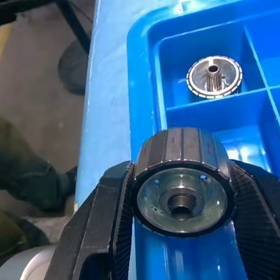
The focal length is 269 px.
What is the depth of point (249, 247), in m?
0.077
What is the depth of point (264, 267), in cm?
6.7
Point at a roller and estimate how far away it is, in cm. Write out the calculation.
Location: (214, 76)
Edges: (187, 84), (241, 69)
Apparent size = √((241 - 187)² + (84 - 69)²) = 56 px
Physical size ≈ 3.3 cm
Depth = focal length · physical size / apparent size = 269 · 3.3 / 56 = 15.9 cm
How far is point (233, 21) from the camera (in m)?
0.155
